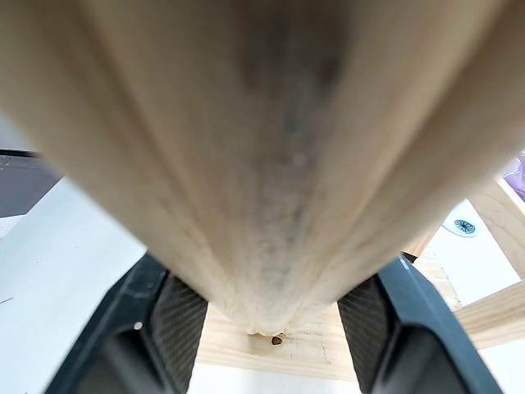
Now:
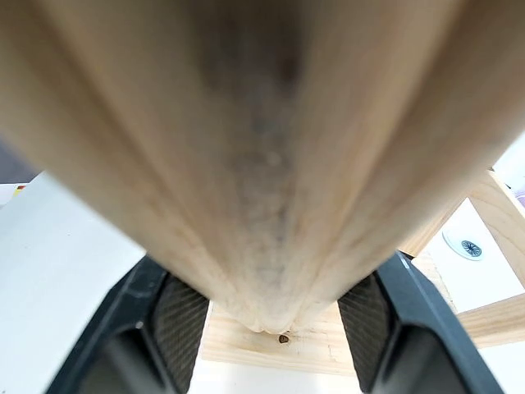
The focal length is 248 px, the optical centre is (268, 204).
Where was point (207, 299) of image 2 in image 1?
on the gripper
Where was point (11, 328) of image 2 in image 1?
[18, 343]
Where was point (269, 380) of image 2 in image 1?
[268, 375]
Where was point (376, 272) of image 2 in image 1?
on the gripper
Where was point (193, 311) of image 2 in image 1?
on the gripper
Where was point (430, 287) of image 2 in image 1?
on the gripper
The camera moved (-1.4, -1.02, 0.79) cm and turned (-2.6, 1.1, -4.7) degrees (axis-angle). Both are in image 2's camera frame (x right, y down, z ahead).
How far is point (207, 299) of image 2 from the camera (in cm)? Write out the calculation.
Same point in image 1: it moves with the camera, so can't triangulate
Estimated depth ≈ 8.1 cm
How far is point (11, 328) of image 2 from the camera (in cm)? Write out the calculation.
Same point in image 1: (18, 343)
Lens distortion: small
Corrected for the turn = (18, 343) rotated by (2.6, -1.1, 4.7) degrees = (4, 310)
Disparity in y = 310 − 328 = -18 px
Pixels from centre = 310 − 204 = 106 px
Depth = (focal length × move down − pixels from centre × move ahead) / disparity = (248 × (-1.02) − 106 × 0.79) / (-18) = (-252.96 − 83.74) / (-18) = -336.7 / (-18) = 18.7 cm
